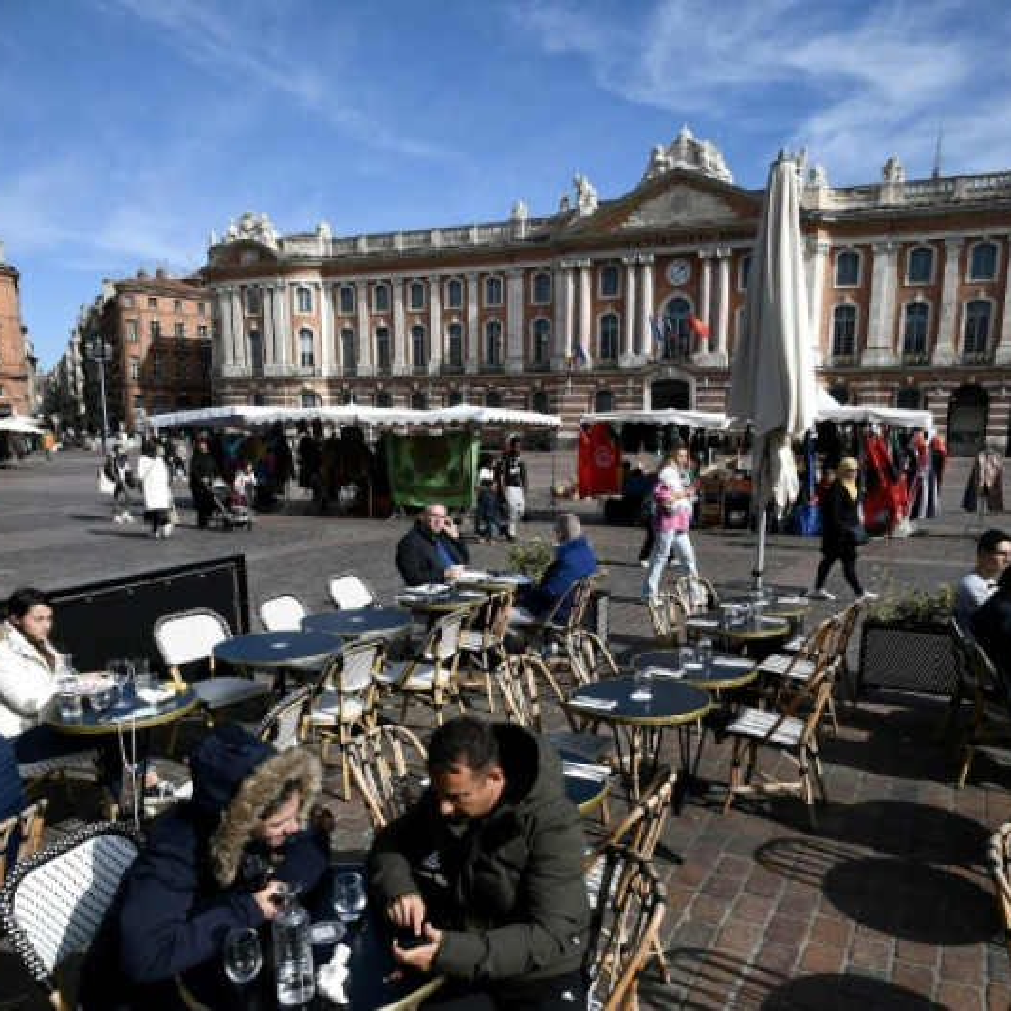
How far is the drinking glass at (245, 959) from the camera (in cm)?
190.1
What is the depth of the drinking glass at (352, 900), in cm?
218.9
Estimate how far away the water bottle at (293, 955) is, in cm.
191.5
